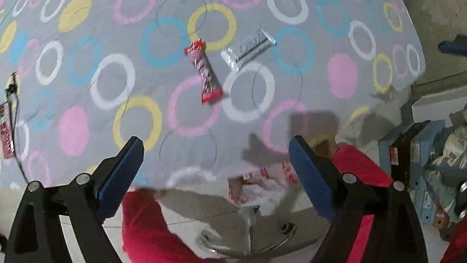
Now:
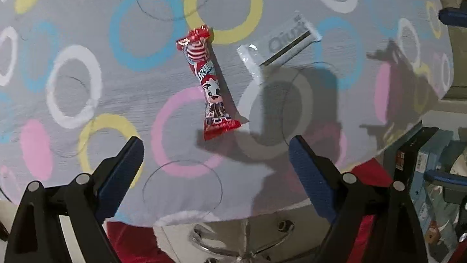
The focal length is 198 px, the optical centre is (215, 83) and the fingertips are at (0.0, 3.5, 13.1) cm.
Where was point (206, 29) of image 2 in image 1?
[201, 41]
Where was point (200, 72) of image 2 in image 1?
[198, 65]
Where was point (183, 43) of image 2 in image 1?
[188, 50]
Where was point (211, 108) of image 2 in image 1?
[205, 84]
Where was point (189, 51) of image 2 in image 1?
[191, 54]
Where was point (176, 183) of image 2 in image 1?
[183, 142]
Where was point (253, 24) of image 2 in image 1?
[230, 38]
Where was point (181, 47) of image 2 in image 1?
[187, 52]
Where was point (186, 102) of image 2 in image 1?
[190, 85]
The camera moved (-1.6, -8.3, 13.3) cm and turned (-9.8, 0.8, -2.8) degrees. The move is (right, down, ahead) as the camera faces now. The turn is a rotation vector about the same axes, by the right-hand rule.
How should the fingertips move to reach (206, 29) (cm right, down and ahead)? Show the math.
Same point in image 1: (201, 41)
Lens distortion: small
Corrected for the turn = (201, 41) rotated by (9.8, -0.8, 2.8) degrees = (200, 3)
Shift in y = 3 - 29 = -26 px
Pixels from centre = 3 - 83 = -80 px
Depth = (focal length × move down - pixels from centre × move ahead) / shift = (198 × (-8.3) - (-80) × 13.3) / (-26) = (-1643.4 - (-1064)) / (-26) = -579.4 / (-26) = 22.3 cm
Right of the camera ≈ -1.0 cm
Down from the camera ≈ -6.3 cm
From the fingertips = (right, down, depth) - fingertips = (-1.0, -6.3, 22.3) - (0.0, 3.5, 13.1) = (-1.0, -9.8, 9.2) cm
Between the fingers? no
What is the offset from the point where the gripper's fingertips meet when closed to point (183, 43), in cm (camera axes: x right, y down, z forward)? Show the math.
Same point in image 1: (188, 50)
Lens distortion: small
Corrected for the turn = (188, 50) rotated by (9.8, -0.8, 2.8) degrees = (186, 12)
Shift in y = 12 - 43 = -31 px
Pixels from centre = 12 - 83 = -71 px
Depth = (focal length × move down - pixels from centre × move ahead) / shift = (198 × (-8.3) - (-71) × 13.3) / (-31) = (-1643.4 - (-944.3)) / (-31) = -699.1 / (-31) = 22.6 cm
Right of the camera ≈ -3.8 cm
Down from the camera ≈ -4.7 cm
From the fingertips = (right, down, depth) - fingertips = (-3.8, -4.7, 22.6) - (0.0, 3.5, 13.1) = (-3.8, -8.2, 9.5) cm
Between the fingers? no
